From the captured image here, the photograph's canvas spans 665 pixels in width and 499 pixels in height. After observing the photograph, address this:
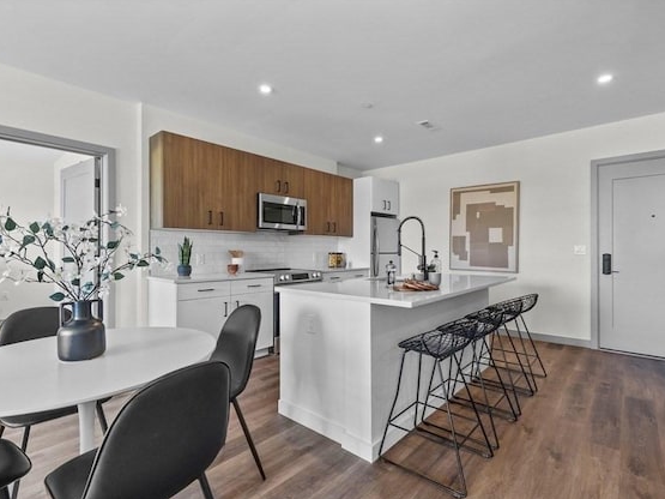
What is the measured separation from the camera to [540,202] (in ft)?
14.4

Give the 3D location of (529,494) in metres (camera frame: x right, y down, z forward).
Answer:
(0.93, 1.16, 1.68)

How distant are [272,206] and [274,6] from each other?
242cm

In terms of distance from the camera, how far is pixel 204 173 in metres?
3.65

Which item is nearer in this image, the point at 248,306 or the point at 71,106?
the point at 248,306

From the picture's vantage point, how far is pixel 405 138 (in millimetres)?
4470

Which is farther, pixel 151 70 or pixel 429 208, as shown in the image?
pixel 429 208

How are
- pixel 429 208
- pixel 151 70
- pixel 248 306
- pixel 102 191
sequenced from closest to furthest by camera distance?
pixel 248 306 → pixel 151 70 → pixel 102 191 → pixel 429 208

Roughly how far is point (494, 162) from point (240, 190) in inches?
130

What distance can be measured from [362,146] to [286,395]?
350cm

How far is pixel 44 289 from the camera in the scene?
5.51m

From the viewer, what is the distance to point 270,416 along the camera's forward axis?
246cm

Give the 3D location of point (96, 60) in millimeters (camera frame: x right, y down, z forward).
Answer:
(-1756, -1402, 2646)

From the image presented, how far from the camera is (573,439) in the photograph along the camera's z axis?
216 cm

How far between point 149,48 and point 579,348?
5076mm

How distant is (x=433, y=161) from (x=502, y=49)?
292cm

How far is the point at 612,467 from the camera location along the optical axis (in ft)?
6.19

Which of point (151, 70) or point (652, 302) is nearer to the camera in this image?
point (151, 70)

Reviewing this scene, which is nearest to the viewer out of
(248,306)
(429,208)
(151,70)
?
(248,306)

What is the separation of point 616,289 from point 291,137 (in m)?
4.11

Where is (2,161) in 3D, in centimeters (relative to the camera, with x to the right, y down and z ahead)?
(-494, -132, 532)

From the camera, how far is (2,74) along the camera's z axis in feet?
8.91

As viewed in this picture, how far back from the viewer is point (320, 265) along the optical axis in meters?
5.46
